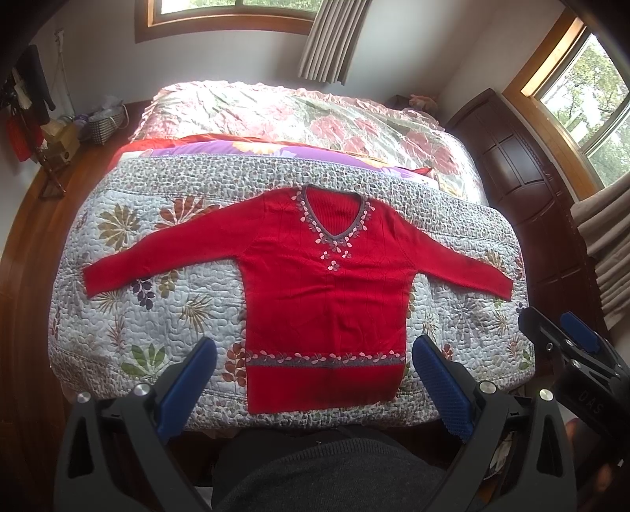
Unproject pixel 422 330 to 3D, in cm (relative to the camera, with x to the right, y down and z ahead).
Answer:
(28.9, 16.9, 58.7)

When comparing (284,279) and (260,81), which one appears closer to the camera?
(284,279)

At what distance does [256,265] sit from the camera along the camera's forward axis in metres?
0.56

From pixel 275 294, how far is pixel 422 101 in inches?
78.38

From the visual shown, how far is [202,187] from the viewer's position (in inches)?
23.09

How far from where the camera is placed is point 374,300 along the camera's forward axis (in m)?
0.58

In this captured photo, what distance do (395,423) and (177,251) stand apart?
756 millimetres

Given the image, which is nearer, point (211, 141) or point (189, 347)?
point (189, 347)

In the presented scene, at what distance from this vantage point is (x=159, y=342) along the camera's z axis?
0.46 meters

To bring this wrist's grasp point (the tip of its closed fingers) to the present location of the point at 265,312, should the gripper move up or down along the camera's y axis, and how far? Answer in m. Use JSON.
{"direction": "down", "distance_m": 0.066}

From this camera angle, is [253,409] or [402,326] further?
[402,326]

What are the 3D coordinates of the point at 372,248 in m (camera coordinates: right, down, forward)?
(0.154, -0.052, 0.634)

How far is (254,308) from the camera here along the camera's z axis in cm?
52.0

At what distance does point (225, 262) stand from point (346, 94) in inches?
75.46

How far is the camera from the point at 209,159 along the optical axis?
0.62m

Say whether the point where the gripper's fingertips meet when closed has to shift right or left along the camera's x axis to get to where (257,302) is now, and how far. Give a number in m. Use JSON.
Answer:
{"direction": "left", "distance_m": 0.128}

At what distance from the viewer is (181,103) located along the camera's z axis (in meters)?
0.96

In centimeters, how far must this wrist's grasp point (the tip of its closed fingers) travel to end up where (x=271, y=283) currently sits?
43.1

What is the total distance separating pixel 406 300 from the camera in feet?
1.99

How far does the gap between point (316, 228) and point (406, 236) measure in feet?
0.89

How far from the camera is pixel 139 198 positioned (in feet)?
1.77

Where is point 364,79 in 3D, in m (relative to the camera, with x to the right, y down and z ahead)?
(0.410, -1.558, 1.521)

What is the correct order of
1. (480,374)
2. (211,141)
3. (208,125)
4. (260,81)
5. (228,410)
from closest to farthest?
(228,410) → (480,374) → (211,141) → (208,125) → (260,81)

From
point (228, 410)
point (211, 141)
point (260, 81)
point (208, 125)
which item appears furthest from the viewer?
point (260, 81)

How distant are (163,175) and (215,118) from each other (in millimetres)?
643

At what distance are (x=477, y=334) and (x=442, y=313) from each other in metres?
0.15

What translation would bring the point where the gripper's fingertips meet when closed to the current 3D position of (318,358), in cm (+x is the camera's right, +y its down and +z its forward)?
(0.9, 16.9, 38.6)
